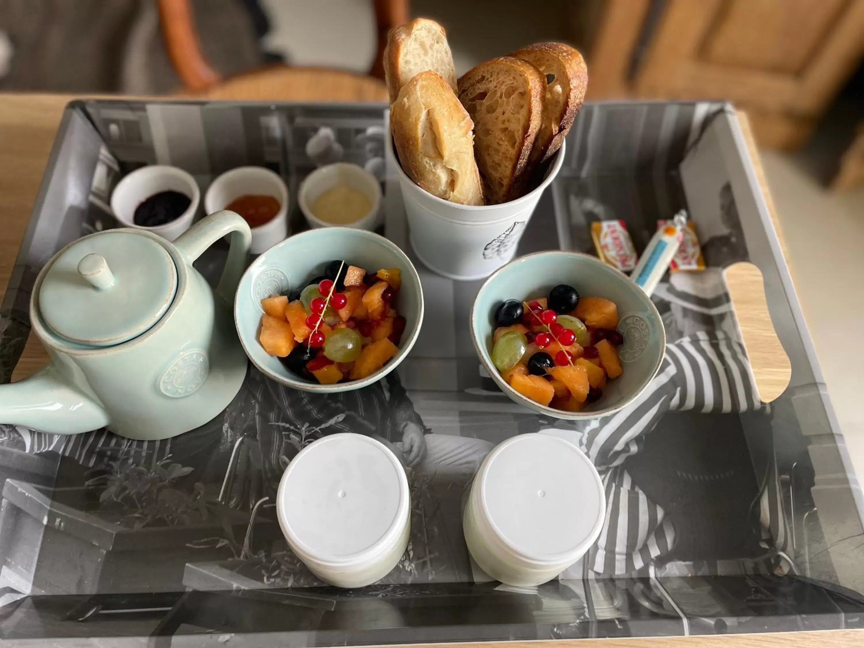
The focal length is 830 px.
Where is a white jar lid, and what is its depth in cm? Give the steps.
Location: (344, 500)
Edge pixels: (292, 549), (392, 454)
Apparent size = √((392 − 292)² + (549 − 454)²) = 138 px
Actual size ≈ 8.3 cm
Distance = focal length × actual size / apparent size = 830 × 8.3 / 138 = 49.9 cm
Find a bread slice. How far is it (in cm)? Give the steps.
Location: (504, 122)
Edge pixels: (504, 56), (504, 201)
Apparent size = 201 − 56 = 145 px
Actual size ≈ 10.2 cm
Distance = focal length × actual size / apparent size = 830 × 10.2 / 145 = 58.4 cm
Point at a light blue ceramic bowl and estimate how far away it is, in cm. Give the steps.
Location: (587, 284)
Edge pixels: (486, 281), (661, 360)
Apparent size = √((661 − 486)² + (360 − 281)²) = 192 px
Actual size ≈ 13.6 cm
Distance = focal length × actual size / apparent size = 830 × 13.6 / 192 = 58.8 cm
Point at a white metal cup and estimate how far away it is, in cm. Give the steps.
Location: (466, 227)
Edge pixels: (409, 232), (530, 217)
Apparent size = √((530 − 409)² + (232 − 217)²) = 122 px
Actual size ≈ 8.9 cm
Distance = focal length × actual size / apparent size = 830 × 8.9 / 122 = 60.5 cm
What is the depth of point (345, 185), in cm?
69.4
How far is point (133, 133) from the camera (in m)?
0.686
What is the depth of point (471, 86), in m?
0.599
